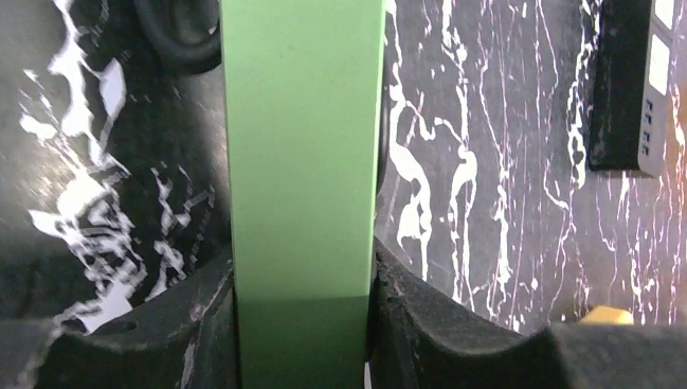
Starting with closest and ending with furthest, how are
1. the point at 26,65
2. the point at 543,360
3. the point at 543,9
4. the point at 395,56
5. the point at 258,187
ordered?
the point at 543,360, the point at 258,187, the point at 26,65, the point at 395,56, the point at 543,9

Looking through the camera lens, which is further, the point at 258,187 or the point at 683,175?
the point at 683,175

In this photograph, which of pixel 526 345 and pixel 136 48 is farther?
pixel 136 48

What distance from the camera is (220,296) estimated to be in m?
0.090

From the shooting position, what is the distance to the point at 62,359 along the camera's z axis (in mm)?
41

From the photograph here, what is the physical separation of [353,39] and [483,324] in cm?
5.4

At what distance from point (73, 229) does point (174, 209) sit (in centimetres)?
3.0

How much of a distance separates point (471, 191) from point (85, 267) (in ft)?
0.609

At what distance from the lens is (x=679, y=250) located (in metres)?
0.473

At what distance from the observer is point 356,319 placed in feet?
0.322

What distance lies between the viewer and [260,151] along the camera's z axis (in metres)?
0.086

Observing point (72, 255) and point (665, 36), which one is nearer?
point (72, 255)

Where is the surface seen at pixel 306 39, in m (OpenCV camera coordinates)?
(-0.007, -0.027, 0.079)

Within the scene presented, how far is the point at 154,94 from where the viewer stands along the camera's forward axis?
138 mm

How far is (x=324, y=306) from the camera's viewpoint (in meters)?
0.097

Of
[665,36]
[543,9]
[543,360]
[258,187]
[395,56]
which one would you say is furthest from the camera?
[665,36]

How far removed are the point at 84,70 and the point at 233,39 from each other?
0.073 meters

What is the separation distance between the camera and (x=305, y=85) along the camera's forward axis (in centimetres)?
8.3

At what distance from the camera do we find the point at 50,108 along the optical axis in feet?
0.395

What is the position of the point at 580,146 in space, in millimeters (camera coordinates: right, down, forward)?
(164, -33, 324)

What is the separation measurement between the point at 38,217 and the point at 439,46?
0.605 ft

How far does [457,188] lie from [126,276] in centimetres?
16.3

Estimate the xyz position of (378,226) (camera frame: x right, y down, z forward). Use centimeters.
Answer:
(1.5, 1.4, 20.3)
